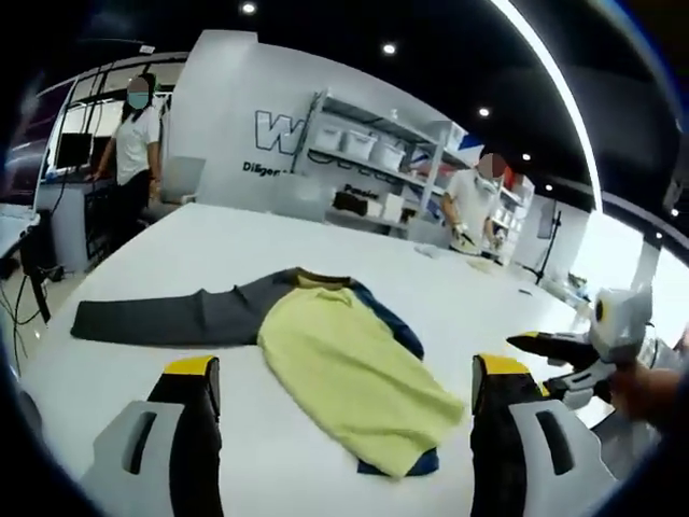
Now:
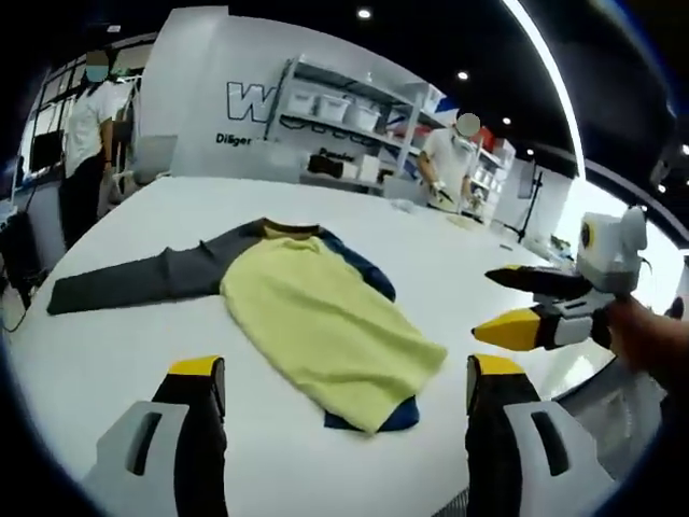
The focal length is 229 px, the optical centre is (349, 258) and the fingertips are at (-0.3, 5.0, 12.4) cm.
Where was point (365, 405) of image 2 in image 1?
[394, 455]
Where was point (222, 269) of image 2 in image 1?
[258, 319]
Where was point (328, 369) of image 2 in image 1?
[363, 424]
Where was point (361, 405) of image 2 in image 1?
[390, 455]
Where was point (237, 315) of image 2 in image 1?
[275, 366]
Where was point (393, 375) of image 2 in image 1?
[419, 429]
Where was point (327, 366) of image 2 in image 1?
[362, 421]
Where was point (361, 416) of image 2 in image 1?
[390, 463]
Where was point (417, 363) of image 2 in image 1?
[439, 417]
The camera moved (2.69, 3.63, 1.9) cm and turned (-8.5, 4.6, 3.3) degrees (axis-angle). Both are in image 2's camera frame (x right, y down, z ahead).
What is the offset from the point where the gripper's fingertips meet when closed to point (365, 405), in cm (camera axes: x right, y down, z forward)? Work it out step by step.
Match in image 1: (394, 455)
Lens distortion: too large to triangulate
Depth by eye: about 17.5 cm
Right of the camera: about 1.4 cm
Down from the camera: about 13.3 cm
Offset = (right, down, depth) - fingertips = (1.4, 13.3, 17.5) - (-0.3, 5.0, 12.4) = (1.7, 8.3, 5.1) cm
Would closing now pinch that exact spot? no
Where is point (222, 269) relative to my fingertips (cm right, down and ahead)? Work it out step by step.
Match in image 1: (258, 319)
Lens distortion: too large to triangulate
Depth by eye: about 30.3 cm
Right of the camera: about -18.9 cm
Down from the camera: about 1.7 cm
Offset = (right, down, depth) - fingertips = (-18.9, 1.7, 30.3) - (-0.3, 5.0, 12.4) = (-18.6, -3.3, 17.9) cm
Would closing now pinch that exact spot? no
